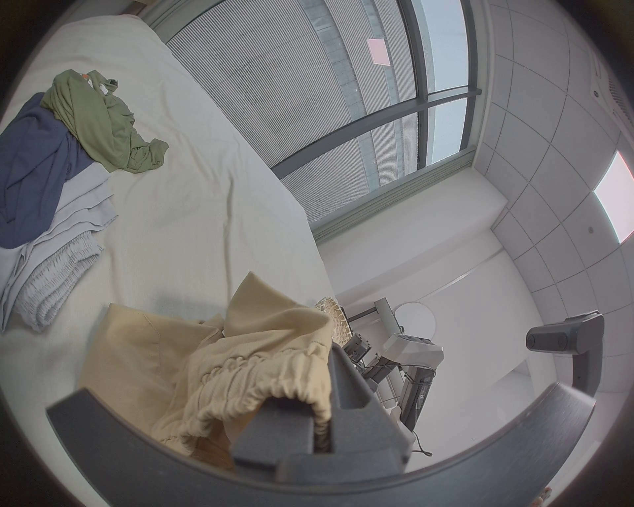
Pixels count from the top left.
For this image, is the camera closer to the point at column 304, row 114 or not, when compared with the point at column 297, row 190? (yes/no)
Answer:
yes
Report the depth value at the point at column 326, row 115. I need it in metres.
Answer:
1.22 m
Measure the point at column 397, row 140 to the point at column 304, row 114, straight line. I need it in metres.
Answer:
1.06 m
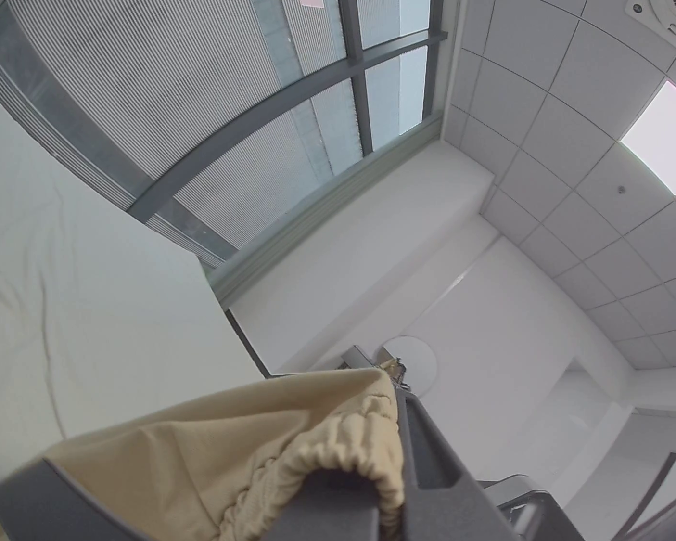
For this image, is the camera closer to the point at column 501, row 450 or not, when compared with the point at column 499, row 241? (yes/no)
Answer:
yes
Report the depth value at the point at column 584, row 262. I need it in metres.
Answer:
1.80 m
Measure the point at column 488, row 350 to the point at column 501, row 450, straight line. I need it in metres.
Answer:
1.20 m
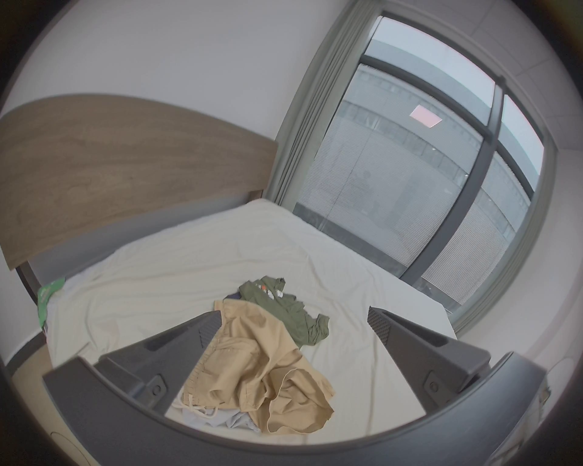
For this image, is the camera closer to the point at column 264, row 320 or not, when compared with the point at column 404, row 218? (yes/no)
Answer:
yes
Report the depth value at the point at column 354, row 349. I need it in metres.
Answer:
0.46 m
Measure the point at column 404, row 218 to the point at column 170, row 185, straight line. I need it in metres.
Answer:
1.68 m
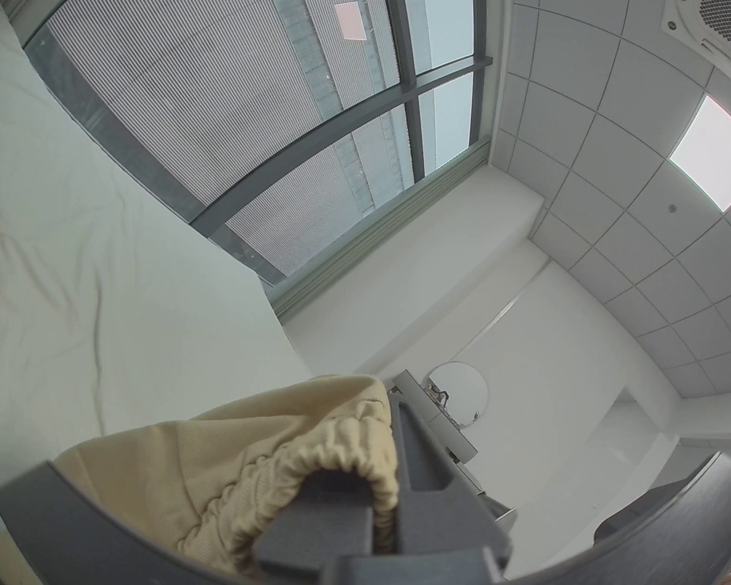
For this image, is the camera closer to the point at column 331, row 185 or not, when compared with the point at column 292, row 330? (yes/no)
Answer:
yes
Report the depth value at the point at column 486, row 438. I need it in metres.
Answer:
2.16 m
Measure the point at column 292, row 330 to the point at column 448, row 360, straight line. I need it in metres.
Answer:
1.63 m
